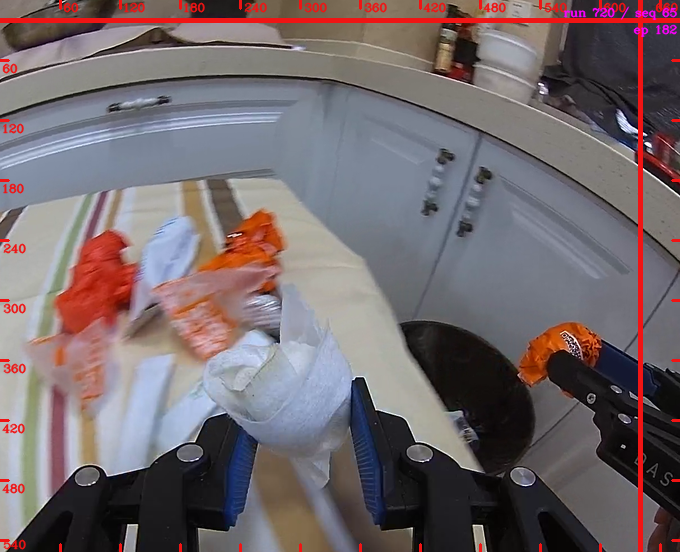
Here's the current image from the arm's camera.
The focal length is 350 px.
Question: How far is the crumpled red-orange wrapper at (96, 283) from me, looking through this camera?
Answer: About 17.9 centimeters.

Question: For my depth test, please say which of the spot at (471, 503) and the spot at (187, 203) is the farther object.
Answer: The spot at (187, 203).

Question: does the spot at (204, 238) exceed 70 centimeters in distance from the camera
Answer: No.

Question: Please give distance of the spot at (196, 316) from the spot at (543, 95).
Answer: About 105.4 centimeters.

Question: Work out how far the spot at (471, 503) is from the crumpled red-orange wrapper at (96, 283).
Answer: About 22.3 centimeters.

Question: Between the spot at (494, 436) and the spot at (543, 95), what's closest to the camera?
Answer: The spot at (494, 436).

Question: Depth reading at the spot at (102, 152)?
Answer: About 50.3 centimeters.

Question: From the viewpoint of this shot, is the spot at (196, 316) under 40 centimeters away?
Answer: Yes.

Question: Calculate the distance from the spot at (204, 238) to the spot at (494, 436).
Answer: About 48.2 centimeters.

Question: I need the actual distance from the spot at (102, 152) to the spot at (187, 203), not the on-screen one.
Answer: About 34.3 centimeters.

